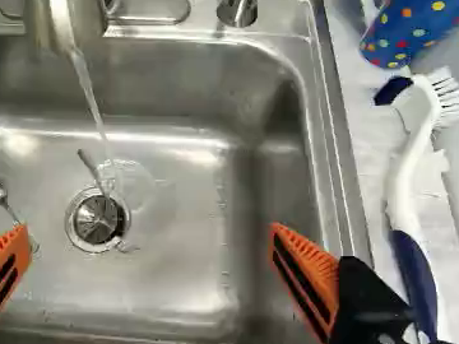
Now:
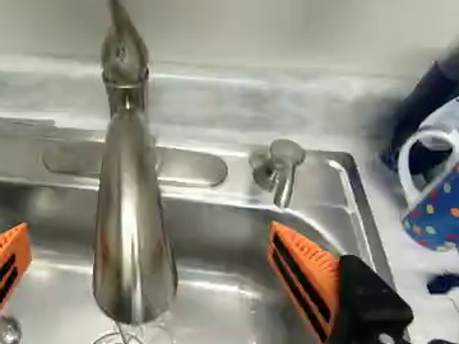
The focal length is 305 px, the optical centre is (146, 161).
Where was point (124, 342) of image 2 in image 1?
[103, 193]
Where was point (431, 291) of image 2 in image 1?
[377, 103]
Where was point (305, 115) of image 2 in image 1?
out of view
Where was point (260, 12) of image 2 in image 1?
out of view
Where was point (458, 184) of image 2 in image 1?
out of view
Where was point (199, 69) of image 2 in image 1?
out of view
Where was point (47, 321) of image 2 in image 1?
[30, 180]
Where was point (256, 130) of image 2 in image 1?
out of view
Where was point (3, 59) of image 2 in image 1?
out of view
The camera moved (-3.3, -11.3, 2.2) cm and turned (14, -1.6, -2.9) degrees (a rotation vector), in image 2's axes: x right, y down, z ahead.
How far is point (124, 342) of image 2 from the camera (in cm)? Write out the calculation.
Same point in image 1: (103, 193)
Lens distortion: small
Without the rotation = (103, 193) rotated by (-14, 1.6, 2.9) degrees = (106, 269)
Disparity in y = 269 − 342 = -73 px
Pixels from centre = 269 − 161 = 108 px
Depth = (focal length × move down − pixels from centre × move ahead) / disparity = (305 × (-11.3) − 108 × 2.2) / (-73) = (-3446.5 − 237.6) / (-73) = -3684.1 / (-73) = 50.5 cm
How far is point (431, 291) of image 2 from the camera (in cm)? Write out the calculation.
Same point in image 1: (377, 103)
Lens distortion: too large to triangulate
Estimated depth ≈ 33.0 cm
